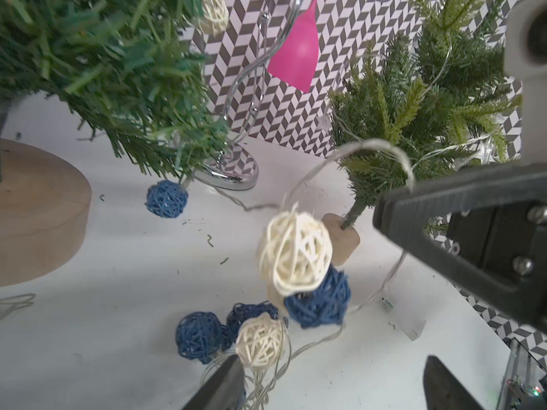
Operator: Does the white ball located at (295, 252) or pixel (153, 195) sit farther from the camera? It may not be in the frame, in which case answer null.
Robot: Pixel (153, 195).
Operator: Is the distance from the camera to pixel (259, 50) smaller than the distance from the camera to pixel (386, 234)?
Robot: No.
